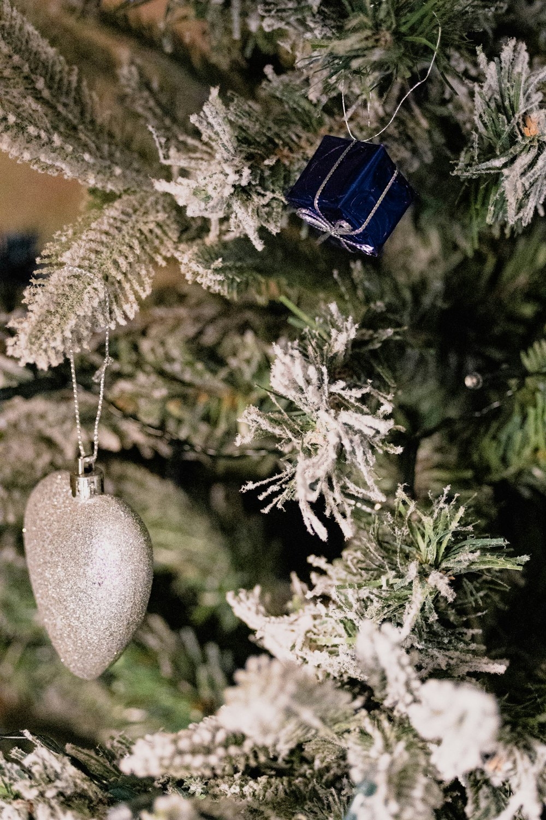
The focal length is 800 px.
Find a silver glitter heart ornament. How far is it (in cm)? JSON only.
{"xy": [86, 569], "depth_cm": 23.5}
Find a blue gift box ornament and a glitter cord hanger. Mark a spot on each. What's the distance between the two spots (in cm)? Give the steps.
Blue gift box ornament: pixel (351, 193), depth ~ 20.0 cm
Glitter cord hanger: pixel (101, 391), depth ~ 24.7 cm
Offset in the image plane ~ 8.7 cm
Depth offset = 24.7 - 20.0 = 4.7 cm
Straight-line distance = sqrt(offset in the image plane**2 + depth offset**2) = sqrt(8.7**2 + 4.7**2) = 9.9 cm
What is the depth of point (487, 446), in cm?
26.1
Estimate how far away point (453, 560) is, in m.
0.20
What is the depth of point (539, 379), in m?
0.25
